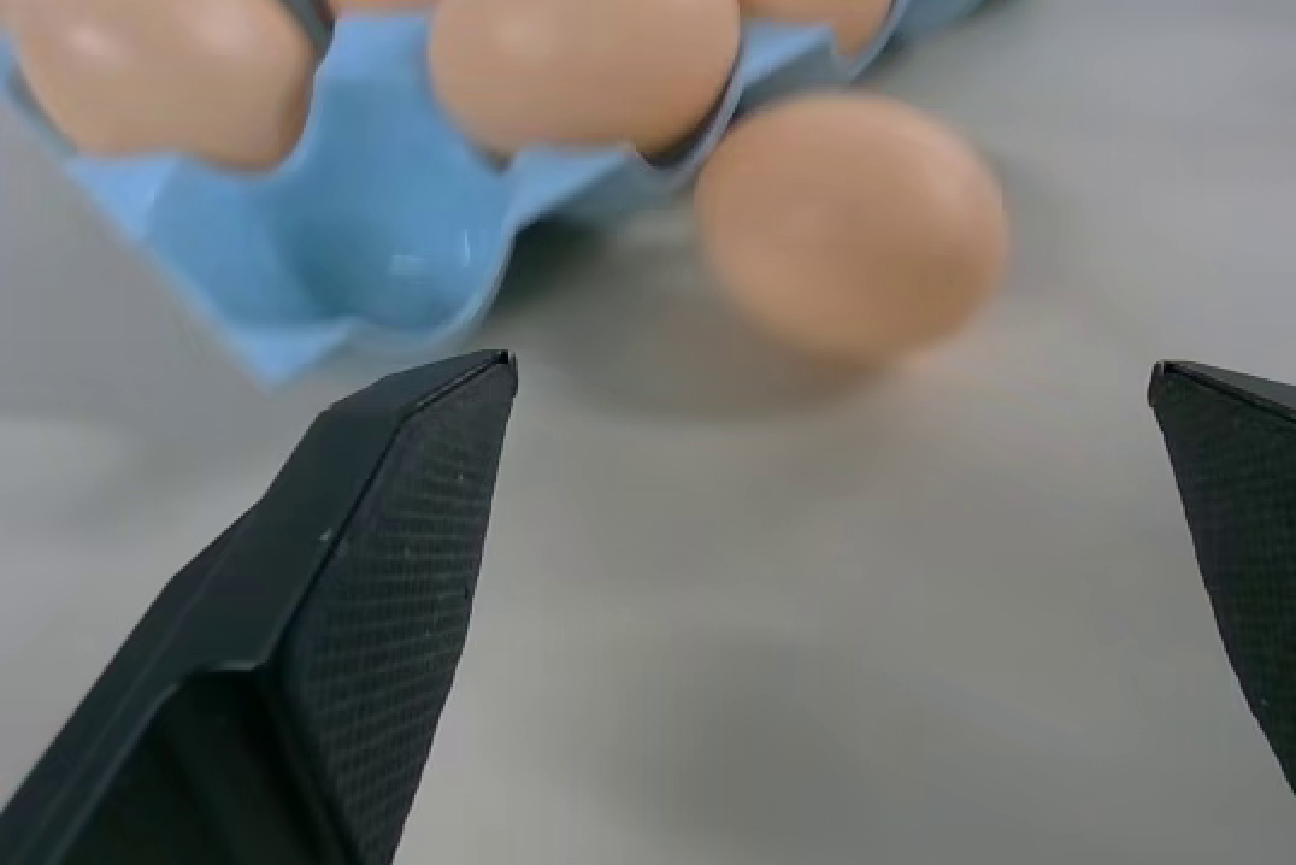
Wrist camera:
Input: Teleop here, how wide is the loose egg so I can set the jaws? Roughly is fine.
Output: About 5 cm.
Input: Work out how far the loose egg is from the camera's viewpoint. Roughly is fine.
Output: About 14 cm.
